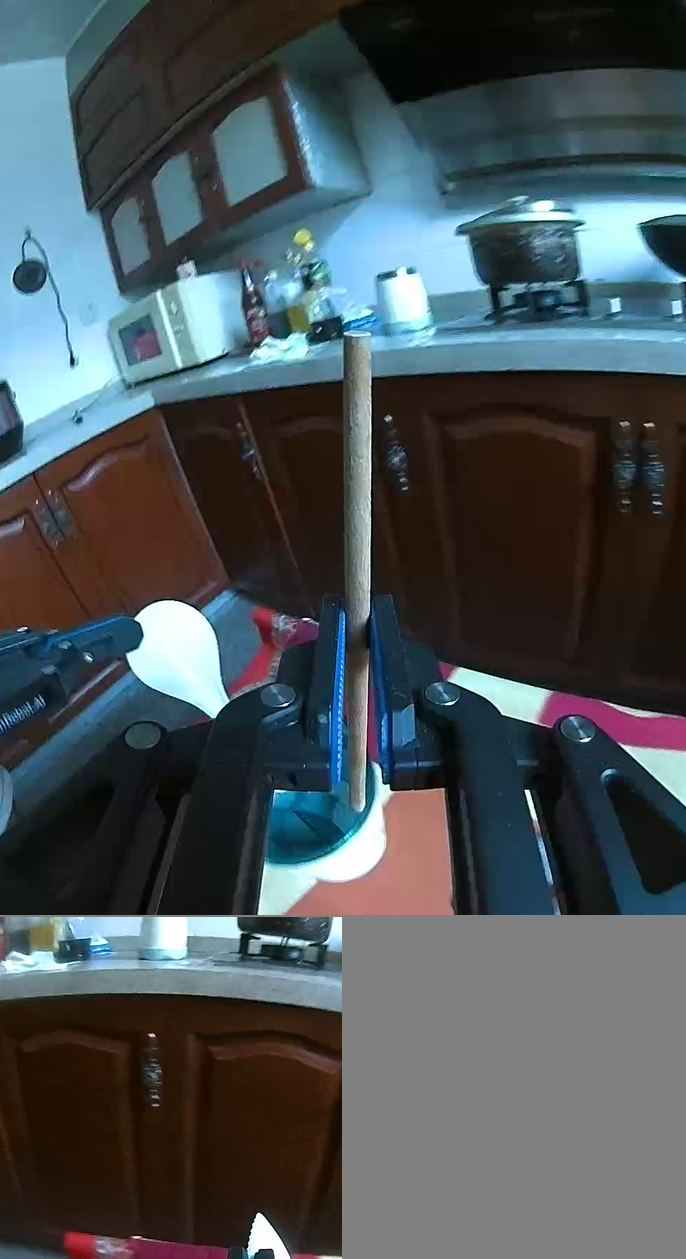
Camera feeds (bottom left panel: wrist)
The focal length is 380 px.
**Give me the range from the camera to pixel x=165, y=1165. Reply in plain English.**
Roughly 79.8 cm.

**From where the camera sits, does pixel x=70, y=1235 lie nearer than pixel x=134, y=1044? (Y/N)**
Y

**What depth does the camera see pixel x=30, y=1016 at? Reply in plain English.**
Maybe 72.2 cm.

**please estimate depth for pixel x=150, y=1248
Reply in plain English.**
The depth is 37.2 cm.

**Pixel x=201, y=1135 — depth? Reply in plain English.**
I'd say 75.1 cm.

**Pixel x=142, y=962 — depth? Reply in plain English.**
The camera is 71.8 cm from pixel x=142, y=962.

